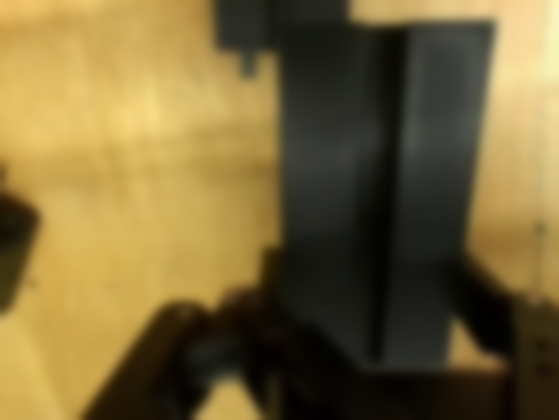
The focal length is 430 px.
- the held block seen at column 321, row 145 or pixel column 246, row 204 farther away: pixel column 246, row 204
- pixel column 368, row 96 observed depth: 0.135 m
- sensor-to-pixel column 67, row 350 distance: 0.286 m
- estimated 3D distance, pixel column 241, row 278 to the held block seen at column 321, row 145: 0.145 m
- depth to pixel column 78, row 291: 0.270 m
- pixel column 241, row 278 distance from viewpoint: 0.259 m
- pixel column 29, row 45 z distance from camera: 0.226 m
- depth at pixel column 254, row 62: 0.216 m
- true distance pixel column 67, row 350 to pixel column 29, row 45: 0.189 m
